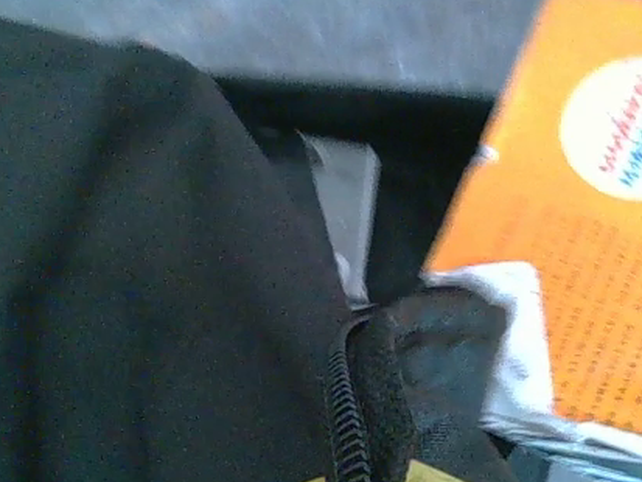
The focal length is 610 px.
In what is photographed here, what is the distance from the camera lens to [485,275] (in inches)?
8.15

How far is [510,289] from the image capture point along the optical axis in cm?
20.3

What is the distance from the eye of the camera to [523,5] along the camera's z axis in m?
0.469

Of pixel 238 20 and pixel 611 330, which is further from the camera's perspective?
pixel 238 20

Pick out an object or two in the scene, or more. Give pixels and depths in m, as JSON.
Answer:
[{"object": "zip", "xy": [350, 423], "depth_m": 0.084}]

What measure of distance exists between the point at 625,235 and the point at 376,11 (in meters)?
0.297

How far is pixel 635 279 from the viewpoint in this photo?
191mm

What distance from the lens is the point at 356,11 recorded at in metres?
0.435

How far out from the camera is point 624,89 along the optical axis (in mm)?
208

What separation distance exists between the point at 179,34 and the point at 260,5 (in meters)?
0.059

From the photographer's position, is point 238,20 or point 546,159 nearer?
point 546,159

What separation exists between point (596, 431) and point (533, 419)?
19 millimetres

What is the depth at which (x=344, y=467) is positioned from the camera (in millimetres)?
76

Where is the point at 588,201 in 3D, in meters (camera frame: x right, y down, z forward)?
(0.091, -0.013, 0.203)

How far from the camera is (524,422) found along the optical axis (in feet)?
0.627

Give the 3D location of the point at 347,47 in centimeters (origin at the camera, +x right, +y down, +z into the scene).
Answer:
(1.9, -13.3, 42.6)

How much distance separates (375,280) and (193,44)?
7.53 inches

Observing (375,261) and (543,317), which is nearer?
(543,317)
